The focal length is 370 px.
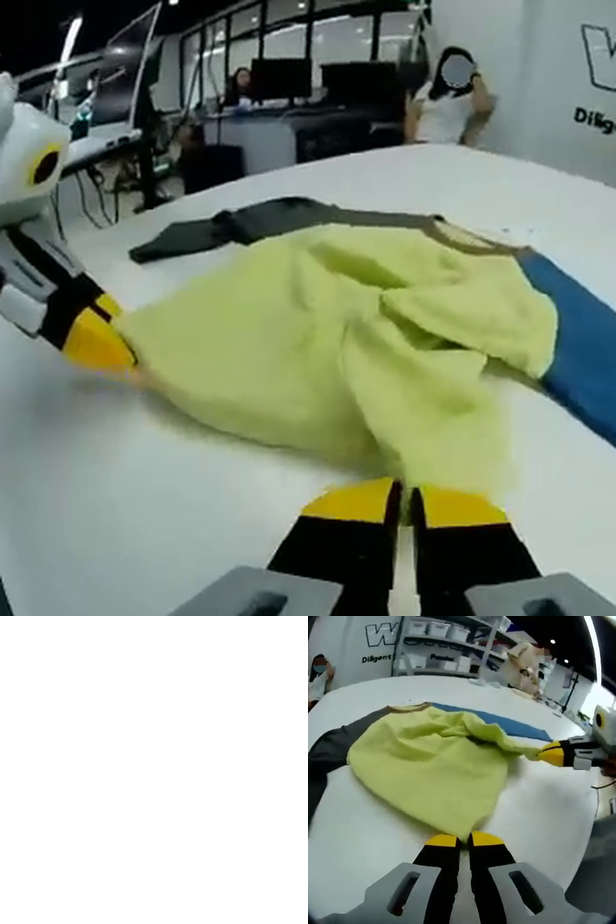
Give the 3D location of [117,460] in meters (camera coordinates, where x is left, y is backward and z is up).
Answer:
(0.118, -0.186, -0.086)

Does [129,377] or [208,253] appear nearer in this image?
[129,377]

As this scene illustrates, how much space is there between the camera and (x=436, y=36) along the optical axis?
1887 millimetres

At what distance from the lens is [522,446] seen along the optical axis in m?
0.165

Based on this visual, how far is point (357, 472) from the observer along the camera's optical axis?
170 millimetres

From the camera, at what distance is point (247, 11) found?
4055mm

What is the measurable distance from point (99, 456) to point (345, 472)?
0.150 metres

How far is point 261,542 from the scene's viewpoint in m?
0.144

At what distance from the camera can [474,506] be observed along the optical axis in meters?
0.080

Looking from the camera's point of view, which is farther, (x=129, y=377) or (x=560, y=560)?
(x=129, y=377)

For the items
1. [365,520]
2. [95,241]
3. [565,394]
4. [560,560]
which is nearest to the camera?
[365,520]

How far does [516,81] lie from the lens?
177.7 cm

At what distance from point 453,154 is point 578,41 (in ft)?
6.355

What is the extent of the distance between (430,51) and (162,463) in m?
2.653

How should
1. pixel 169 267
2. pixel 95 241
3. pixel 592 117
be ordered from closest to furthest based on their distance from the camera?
pixel 169 267
pixel 95 241
pixel 592 117

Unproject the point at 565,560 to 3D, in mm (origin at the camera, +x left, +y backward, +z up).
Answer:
(-106, -107, -116)

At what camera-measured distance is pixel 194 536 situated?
148 millimetres

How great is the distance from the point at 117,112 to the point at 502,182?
75.3 centimetres

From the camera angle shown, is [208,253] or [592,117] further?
[592,117]

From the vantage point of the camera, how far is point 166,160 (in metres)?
4.092

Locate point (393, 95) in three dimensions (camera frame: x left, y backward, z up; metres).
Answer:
(-0.556, -2.417, 1.600)

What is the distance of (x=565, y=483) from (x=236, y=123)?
2645mm

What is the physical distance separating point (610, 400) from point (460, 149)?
0.931 meters
